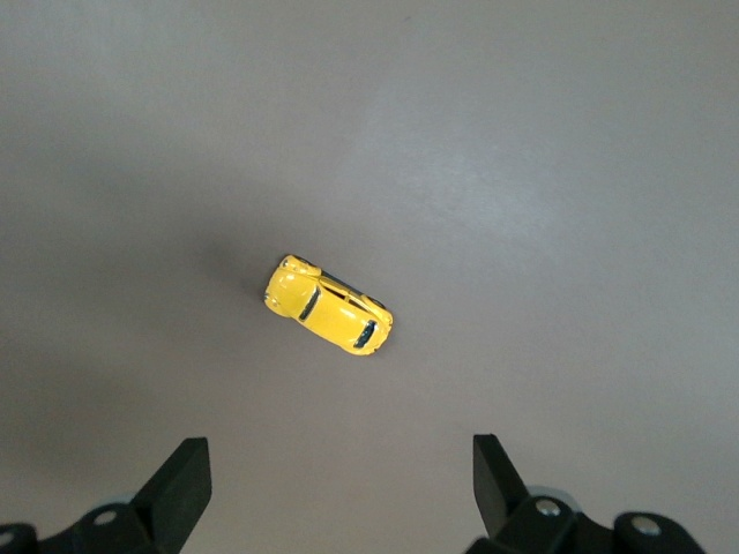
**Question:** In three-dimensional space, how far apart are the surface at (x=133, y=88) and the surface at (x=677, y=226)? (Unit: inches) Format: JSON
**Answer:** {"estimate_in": 17.7}

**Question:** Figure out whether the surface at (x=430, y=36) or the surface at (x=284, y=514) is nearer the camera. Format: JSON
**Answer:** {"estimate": "surface at (x=430, y=36)"}

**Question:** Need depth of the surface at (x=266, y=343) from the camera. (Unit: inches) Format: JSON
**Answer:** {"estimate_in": 15.1}

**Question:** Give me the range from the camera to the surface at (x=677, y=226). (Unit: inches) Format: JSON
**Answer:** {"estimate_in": 14.5}

